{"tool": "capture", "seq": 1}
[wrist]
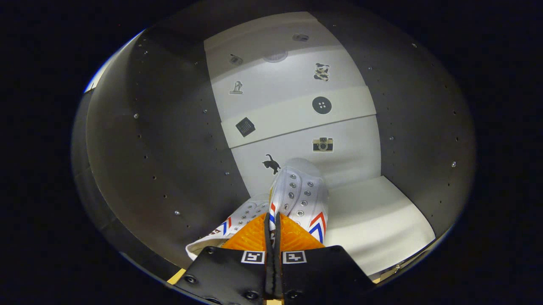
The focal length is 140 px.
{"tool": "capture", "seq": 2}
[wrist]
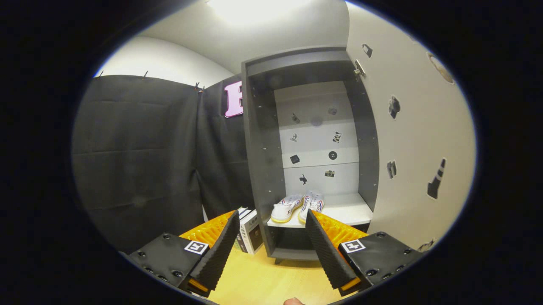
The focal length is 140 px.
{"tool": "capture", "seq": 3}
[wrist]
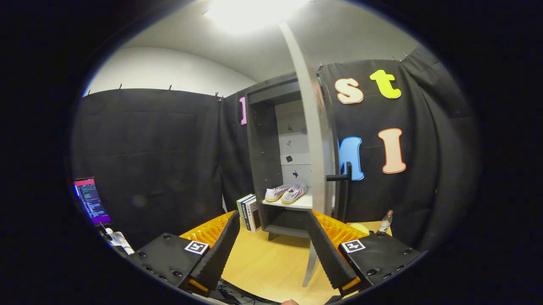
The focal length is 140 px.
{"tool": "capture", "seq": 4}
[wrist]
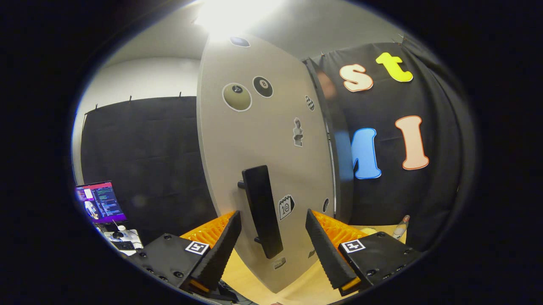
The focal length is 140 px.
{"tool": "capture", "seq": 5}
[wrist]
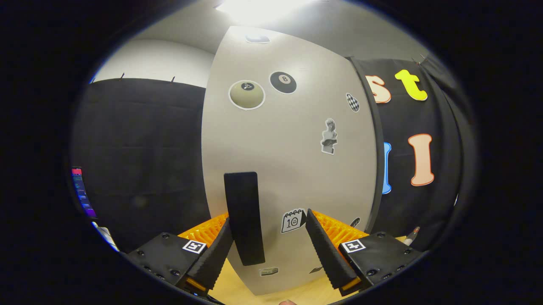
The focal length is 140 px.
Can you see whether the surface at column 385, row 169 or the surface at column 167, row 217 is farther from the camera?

the surface at column 167, row 217

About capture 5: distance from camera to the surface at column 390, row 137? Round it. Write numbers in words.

twenty inches

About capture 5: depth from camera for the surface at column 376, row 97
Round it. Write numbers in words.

twenty-one inches

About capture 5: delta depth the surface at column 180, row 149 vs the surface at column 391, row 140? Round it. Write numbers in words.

thirteen inches

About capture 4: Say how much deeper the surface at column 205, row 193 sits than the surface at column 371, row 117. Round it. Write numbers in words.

nineteen inches

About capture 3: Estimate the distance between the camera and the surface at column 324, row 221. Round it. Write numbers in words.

five inches

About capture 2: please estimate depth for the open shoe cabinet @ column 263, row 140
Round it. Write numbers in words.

seventeen inches

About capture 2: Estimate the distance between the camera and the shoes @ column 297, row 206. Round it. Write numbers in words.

seventeen inches

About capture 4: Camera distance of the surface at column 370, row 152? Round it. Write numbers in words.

twenty-four inches

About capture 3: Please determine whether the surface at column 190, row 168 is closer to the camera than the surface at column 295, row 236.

nope

